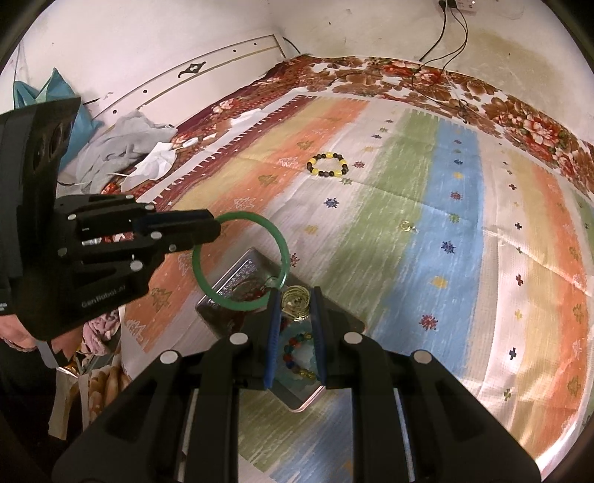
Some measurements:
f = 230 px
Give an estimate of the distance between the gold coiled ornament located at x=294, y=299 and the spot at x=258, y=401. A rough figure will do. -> ~15 cm
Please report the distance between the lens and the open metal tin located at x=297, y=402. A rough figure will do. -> ~14 cm
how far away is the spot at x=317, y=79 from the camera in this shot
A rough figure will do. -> ~78 cm
